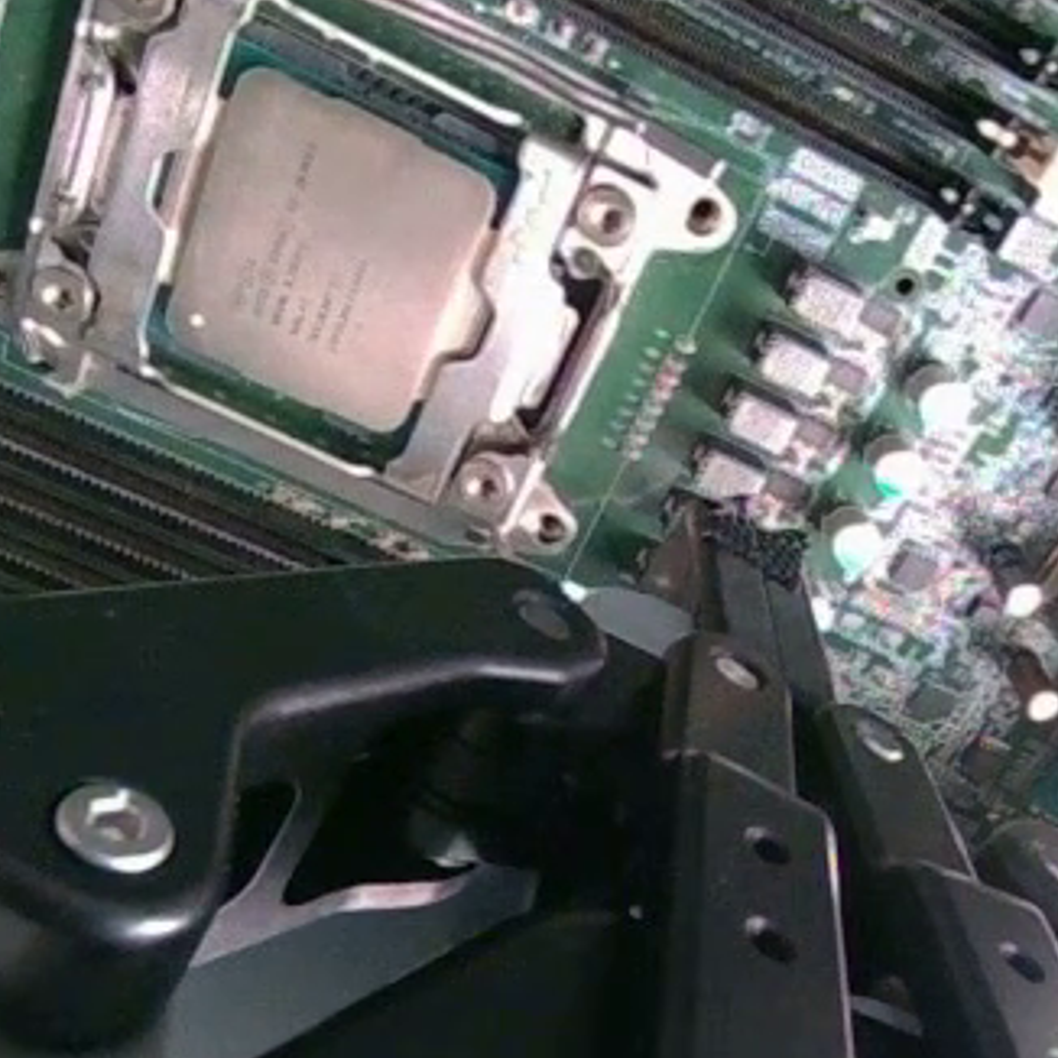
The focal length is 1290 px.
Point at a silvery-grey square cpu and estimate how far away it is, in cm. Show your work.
Pixel: (322, 254)
Edge pixels: (192, 198), (486, 320)
Size in the image = sqrt((486 - 192)^2 + (320 - 198)^2) = 318 px
Actual size ≈ 4.5 cm
Distance = focal length * actual size / size in the image = 1290 * 4.5 / 318 = 18.3 cm
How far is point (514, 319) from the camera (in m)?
0.189
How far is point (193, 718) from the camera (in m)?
0.082
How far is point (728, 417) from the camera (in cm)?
19.7
